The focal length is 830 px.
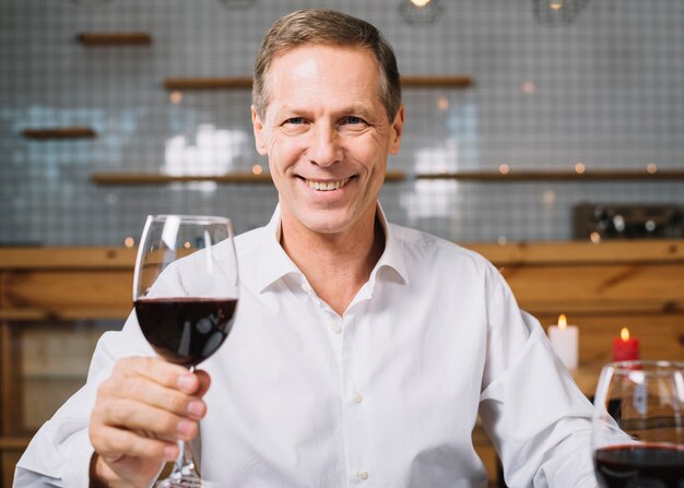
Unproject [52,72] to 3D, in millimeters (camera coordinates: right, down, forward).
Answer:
(-1801, -1069, 5156)

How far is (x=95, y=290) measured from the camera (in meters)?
3.20

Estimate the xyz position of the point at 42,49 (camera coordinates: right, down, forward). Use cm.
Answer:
(-187, -121, 516)

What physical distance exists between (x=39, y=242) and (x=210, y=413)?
415 cm

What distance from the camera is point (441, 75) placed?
5.15 m

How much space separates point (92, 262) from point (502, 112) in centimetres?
294

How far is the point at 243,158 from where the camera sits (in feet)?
16.9

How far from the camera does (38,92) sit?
5164mm

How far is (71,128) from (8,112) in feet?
1.64

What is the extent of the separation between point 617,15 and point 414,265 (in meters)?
4.44

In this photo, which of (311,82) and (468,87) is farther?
(468,87)

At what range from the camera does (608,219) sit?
15.4 ft

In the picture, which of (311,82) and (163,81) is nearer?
(311,82)

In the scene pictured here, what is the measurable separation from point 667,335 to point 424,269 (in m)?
2.20

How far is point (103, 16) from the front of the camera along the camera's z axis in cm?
520

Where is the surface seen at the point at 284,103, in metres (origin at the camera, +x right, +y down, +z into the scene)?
(-0.09, -0.22, 1.29)

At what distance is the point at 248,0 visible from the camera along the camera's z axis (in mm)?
4535

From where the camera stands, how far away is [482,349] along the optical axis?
1.35 m

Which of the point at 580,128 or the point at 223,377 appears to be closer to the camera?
the point at 223,377

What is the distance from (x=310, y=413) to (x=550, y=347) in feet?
1.32

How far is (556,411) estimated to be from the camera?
125cm
